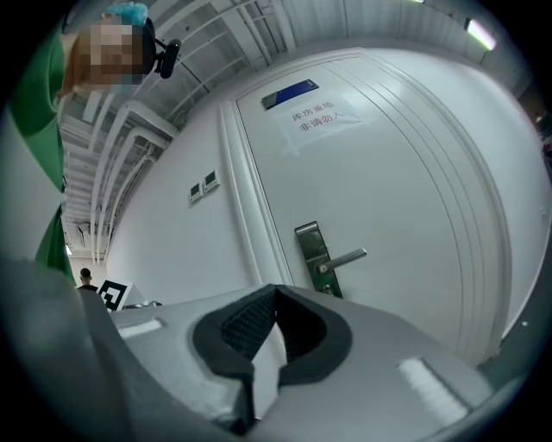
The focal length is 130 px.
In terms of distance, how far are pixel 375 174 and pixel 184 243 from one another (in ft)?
2.754

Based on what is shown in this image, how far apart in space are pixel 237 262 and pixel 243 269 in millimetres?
36

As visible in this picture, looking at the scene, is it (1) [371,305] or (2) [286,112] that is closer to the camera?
(1) [371,305]

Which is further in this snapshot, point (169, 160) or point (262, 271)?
point (169, 160)

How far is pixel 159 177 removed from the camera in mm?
808

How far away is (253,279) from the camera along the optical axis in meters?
0.415

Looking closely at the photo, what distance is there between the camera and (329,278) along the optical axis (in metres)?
0.340

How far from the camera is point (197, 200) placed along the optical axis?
22.34 inches

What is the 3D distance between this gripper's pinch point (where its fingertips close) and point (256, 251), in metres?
0.329

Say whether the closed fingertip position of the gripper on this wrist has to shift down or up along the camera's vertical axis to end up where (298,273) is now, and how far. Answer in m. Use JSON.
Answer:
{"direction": "down", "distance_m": 0.112}

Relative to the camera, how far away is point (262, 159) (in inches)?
18.84

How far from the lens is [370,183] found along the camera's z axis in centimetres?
33.8

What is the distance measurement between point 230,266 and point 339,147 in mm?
570

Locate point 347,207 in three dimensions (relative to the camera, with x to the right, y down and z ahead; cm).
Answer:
(20.6, -3.3, 35.4)

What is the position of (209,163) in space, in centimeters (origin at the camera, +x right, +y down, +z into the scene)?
(-33.7, -27.5, 58.0)

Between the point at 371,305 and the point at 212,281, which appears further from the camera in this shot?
the point at 212,281

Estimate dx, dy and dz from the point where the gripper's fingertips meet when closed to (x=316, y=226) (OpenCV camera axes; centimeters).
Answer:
(12.6, -3.0, 26.8)

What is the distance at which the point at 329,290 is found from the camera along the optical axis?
1.096ft

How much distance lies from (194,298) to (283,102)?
1014mm

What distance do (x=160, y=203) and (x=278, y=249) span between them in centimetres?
88.5

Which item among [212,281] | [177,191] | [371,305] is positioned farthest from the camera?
[177,191]

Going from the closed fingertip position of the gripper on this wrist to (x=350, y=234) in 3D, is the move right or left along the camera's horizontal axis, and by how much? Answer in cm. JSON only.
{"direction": "right", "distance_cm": 21.7}

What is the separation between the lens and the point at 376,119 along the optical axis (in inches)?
13.62

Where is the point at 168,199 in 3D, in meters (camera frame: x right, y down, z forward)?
(-0.682, -0.119, 0.681)

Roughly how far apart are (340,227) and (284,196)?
20.1cm

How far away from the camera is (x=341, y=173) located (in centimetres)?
37.2

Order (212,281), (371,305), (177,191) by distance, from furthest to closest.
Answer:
1. (177,191)
2. (212,281)
3. (371,305)
